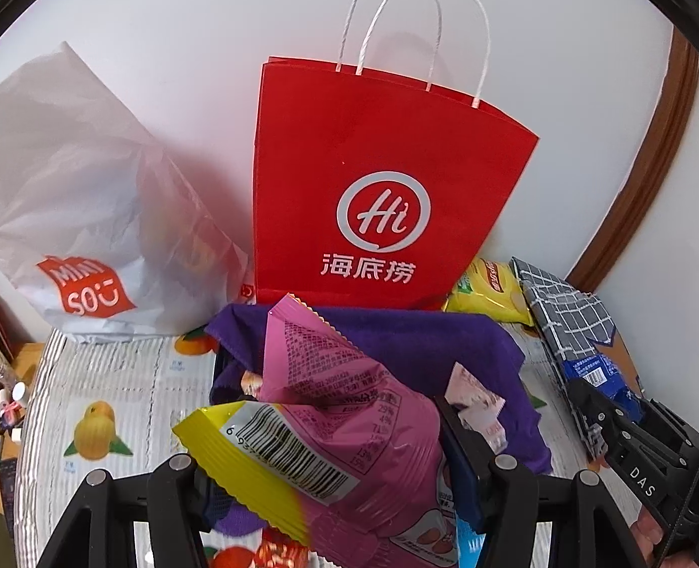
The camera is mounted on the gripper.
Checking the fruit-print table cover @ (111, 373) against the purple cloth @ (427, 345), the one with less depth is the fruit-print table cover.
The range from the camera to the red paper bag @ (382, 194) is 25.4 centimetres.
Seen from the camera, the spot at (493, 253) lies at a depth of 50.5 centimetres.
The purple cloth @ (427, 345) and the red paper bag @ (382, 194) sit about 19.7 centimetres from each other.
